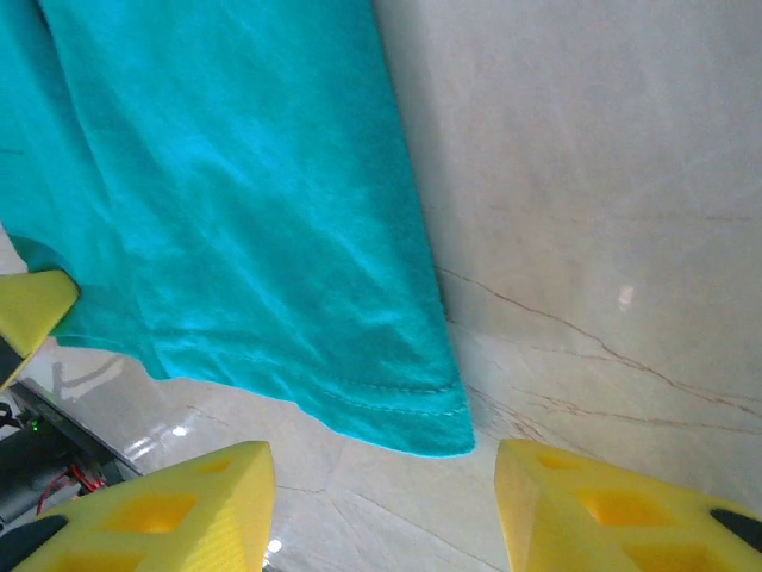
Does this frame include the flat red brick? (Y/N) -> N
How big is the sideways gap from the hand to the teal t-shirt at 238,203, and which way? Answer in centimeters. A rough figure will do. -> Left: 4 centimetres
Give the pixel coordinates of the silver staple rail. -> This image doesn't seem to have a silver staple rail in it.
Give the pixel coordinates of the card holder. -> I can't see the card holder here.
